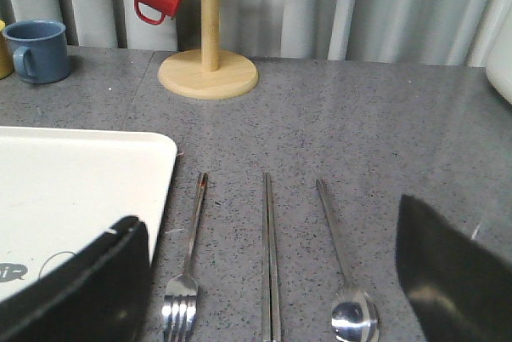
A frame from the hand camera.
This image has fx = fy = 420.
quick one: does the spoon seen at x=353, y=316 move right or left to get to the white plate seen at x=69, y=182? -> Left.
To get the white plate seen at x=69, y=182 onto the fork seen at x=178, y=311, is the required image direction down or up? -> Down.
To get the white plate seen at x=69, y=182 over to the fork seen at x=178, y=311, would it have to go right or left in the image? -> Right.
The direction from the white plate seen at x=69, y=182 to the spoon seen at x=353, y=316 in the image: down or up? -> Down.
